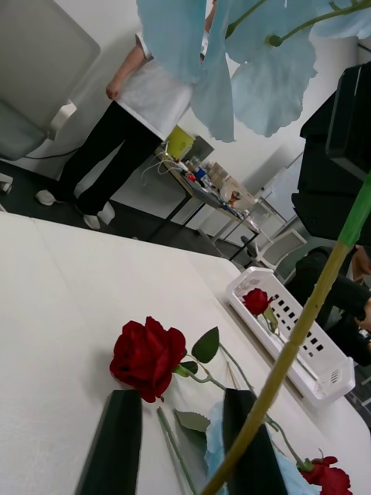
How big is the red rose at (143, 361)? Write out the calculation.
Real size ≈ 8.0 cm
Endpoints: (132, 386), (160, 325)
Size in pixels = sqrt((160 - 132)^2 + (386 - 325)^2) = 67 px
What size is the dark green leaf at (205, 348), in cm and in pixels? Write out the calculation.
Real size ≈ 5.0 cm
Endpoints: (197, 359), (218, 332)
Size in pixels = sqrt((218 - 197)^2 + (359 - 332)^2) = 34 px
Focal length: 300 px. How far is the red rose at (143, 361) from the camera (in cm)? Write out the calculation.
Depth = focal length * real size / size in pixels = 300 * 8.0 / 67 = 35.8 cm
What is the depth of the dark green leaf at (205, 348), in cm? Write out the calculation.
Depth = focal length * real size / size in pixels = 300 * 5.0 / 34 = 44.1 cm
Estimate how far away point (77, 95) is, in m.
1.88
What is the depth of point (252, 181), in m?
3.79
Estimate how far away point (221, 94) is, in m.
0.12
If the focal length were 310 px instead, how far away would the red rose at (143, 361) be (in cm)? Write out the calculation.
Depth = focal length * real size / size in pixels = 310 * 8.0 / 67 = 37.0 cm
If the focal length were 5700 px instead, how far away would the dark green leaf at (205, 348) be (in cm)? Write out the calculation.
Depth = focal length * real size / size in pixels = 5700 * 5.0 / 34 = 838.2 cm
